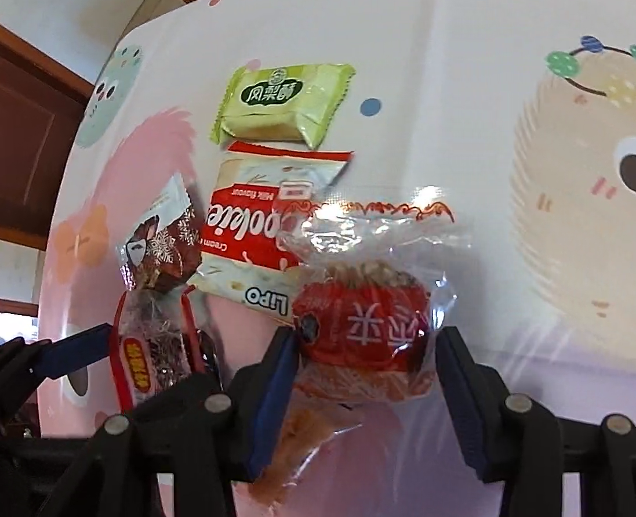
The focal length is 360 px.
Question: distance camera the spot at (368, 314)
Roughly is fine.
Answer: 4 inches

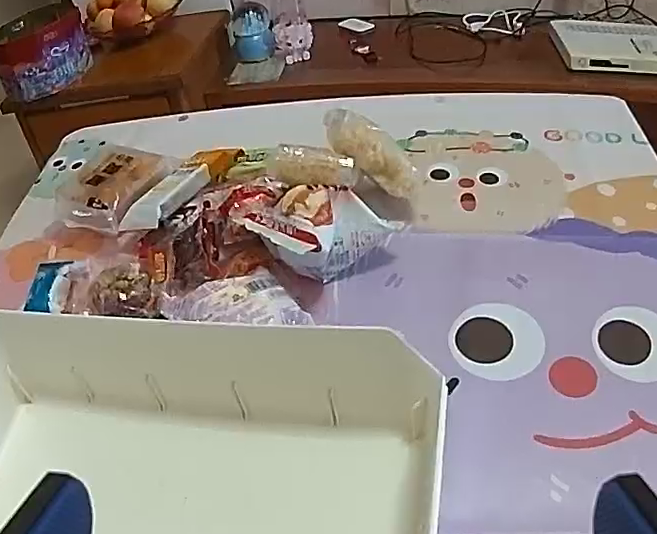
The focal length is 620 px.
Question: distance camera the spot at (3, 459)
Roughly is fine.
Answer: 15 inches

